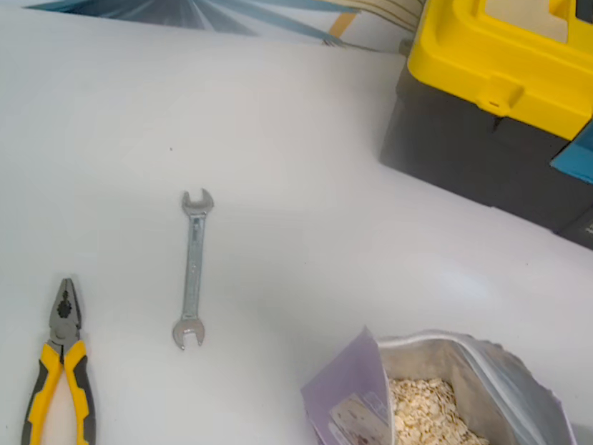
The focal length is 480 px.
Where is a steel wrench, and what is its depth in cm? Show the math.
Location: (188, 323)
Edges: (188, 331), (197, 203)
Size in pixels = √((197 - 188)² + (331 - 203)²) = 128 px
Real size ≈ 11.8 cm
Distance = focal length × real size / size in pixels = 480 × 11.8 / 128 = 44.2 cm
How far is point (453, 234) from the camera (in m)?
0.498
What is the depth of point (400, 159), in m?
0.507
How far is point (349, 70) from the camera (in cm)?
59.6
